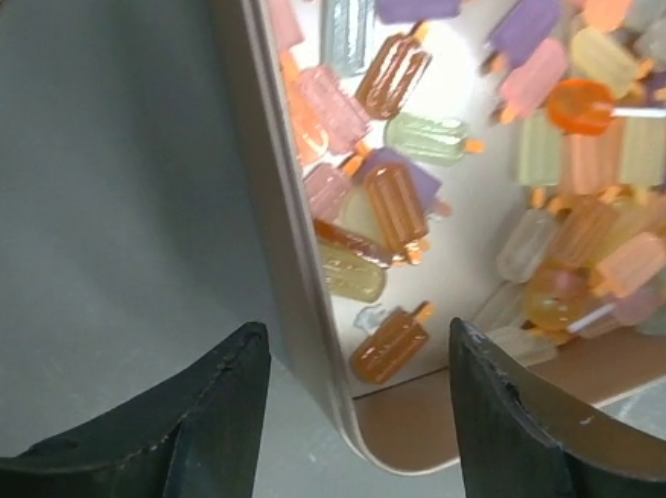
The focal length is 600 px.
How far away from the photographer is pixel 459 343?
0.431ft

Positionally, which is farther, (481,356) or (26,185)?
(26,185)

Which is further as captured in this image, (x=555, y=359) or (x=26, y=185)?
(x=555, y=359)

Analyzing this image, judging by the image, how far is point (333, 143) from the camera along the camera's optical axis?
0.630 feet

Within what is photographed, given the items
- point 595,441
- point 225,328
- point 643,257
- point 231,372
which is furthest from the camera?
point 643,257

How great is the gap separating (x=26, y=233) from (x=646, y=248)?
0.21m

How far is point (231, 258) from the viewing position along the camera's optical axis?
0.621 ft

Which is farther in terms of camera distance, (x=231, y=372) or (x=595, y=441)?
(x=231, y=372)

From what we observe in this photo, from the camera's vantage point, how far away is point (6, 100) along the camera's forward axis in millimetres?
164

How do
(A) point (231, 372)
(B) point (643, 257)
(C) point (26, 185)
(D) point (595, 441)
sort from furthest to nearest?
1. (B) point (643, 257)
2. (C) point (26, 185)
3. (A) point (231, 372)
4. (D) point (595, 441)

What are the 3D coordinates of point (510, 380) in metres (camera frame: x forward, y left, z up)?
(0.102, -0.031, -0.023)

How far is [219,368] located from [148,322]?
0.08 metres

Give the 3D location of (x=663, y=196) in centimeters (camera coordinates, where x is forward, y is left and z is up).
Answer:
(21.8, -12.4, 2.0)

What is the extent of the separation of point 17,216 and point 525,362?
16.8cm

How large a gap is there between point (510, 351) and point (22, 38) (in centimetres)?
17.8

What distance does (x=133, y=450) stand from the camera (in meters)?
0.07

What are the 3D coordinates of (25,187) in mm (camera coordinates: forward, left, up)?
(169, 86, 17)

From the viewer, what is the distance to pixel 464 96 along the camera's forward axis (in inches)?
8.03

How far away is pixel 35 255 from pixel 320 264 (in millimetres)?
89

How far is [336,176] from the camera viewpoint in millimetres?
193

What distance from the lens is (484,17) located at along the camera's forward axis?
0.662 ft

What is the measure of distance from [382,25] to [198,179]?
0.08 metres

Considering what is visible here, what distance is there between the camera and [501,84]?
0.680ft
